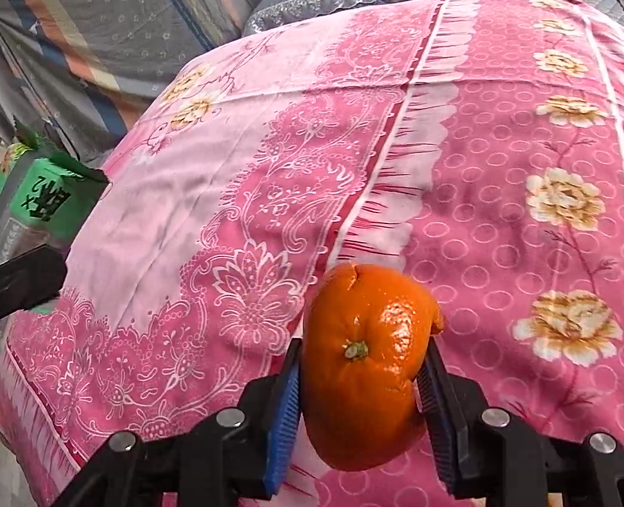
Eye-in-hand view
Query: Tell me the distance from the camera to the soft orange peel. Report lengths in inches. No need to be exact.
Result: 4
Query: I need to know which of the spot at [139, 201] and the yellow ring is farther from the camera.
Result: yellow ring not visible
